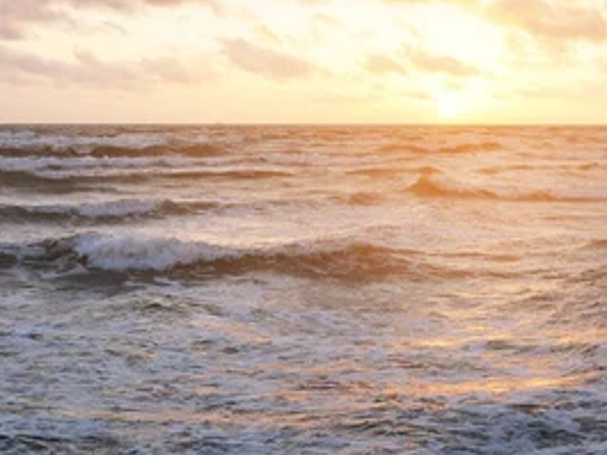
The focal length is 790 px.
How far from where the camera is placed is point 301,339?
920 centimetres

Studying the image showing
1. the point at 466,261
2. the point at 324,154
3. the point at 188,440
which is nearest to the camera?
the point at 188,440

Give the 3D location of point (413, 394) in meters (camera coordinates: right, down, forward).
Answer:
(0.98, 1.49, 6.97)

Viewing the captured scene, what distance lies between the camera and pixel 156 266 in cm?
1444

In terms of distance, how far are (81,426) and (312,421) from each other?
1830mm

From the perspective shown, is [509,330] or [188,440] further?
[509,330]

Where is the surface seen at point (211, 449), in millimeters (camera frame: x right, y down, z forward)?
(-661, 1638, 5977)

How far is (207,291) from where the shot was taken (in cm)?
1229

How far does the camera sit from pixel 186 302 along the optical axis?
11.5m

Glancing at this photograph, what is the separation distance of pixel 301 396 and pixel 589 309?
4.56 metres

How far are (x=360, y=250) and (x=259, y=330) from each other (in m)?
5.42

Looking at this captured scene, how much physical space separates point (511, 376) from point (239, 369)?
269cm

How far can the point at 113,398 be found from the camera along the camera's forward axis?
7.27 metres

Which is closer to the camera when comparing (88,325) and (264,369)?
(264,369)

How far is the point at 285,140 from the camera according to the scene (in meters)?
76.5

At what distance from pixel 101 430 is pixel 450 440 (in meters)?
2.73

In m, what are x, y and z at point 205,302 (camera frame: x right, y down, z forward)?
(-1.36, 1.07, 11.46)

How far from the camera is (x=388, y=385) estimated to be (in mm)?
7280

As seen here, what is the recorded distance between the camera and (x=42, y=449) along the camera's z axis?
20.2 ft

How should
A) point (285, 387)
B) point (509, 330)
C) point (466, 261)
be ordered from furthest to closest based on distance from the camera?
point (466, 261) > point (509, 330) > point (285, 387)

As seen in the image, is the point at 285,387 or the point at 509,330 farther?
the point at 509,330

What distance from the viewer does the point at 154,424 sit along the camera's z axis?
6.58 m

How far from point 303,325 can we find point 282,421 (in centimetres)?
345
